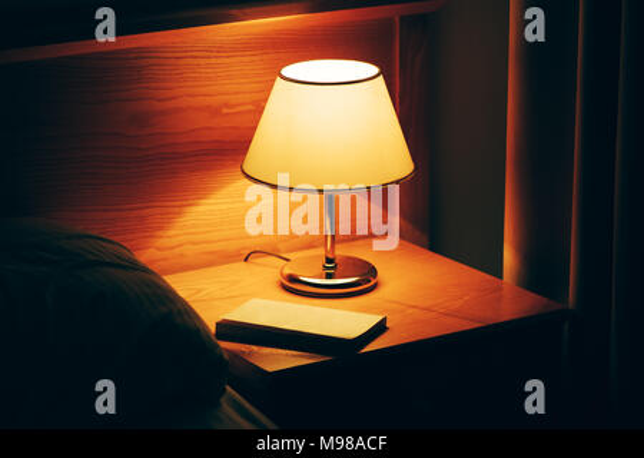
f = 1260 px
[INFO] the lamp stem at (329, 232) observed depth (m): 1.87
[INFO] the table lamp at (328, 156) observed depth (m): 1.74
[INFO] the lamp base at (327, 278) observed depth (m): 1.85
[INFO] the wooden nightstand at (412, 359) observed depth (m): 1.69
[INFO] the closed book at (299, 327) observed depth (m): 1.66
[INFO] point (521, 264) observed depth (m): 1.96
